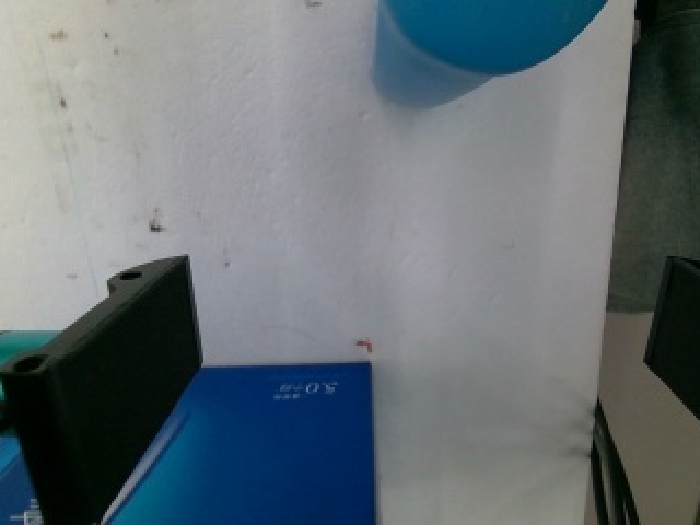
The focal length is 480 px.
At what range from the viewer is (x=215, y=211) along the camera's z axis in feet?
0.865

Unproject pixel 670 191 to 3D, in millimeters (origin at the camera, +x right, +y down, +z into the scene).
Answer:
(239, -53, 337)

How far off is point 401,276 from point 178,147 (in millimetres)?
139

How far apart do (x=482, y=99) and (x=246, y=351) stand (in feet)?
0.638

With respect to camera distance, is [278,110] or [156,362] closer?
[156,362]

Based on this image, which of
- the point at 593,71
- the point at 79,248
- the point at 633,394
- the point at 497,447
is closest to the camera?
the point at 593,71

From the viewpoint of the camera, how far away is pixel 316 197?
260mm

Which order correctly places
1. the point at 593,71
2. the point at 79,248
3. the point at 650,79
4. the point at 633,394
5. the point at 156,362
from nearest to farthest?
1. the point at 156,362
2. the point at 593,71
3. the point at 79,248
4. the point at 650,79
5. the point at 633,394

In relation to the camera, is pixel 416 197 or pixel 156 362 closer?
pixel 156 362

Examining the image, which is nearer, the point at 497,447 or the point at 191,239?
the point at 191,239

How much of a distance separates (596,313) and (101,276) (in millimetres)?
288

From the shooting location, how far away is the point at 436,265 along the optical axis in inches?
10.58

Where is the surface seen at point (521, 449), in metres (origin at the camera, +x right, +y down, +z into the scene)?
(0.112, 0.122, 0.301)

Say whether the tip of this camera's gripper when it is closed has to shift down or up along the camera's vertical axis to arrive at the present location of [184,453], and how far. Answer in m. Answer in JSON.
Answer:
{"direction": "down", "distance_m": 0.076}

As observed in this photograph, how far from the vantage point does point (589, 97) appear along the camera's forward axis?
24.1cm

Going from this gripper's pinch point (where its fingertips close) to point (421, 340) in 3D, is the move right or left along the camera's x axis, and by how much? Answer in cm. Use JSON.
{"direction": "right", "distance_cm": 2.6}

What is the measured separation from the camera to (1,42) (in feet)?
0.799

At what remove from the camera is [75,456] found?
6.4 centimetres

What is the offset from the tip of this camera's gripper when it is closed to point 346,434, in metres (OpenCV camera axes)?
(-0.018, 0.072, 0.107)

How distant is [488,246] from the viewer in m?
0.265

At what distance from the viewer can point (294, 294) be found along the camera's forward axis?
10.85 inches

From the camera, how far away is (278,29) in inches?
9.35

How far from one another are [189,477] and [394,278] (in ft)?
0.464

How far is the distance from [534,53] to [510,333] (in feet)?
0.695

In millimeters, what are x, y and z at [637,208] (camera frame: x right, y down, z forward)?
(219, -41, 346)

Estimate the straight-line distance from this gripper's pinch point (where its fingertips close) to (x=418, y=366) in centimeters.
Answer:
18.4

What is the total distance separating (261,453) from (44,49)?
0.731ft
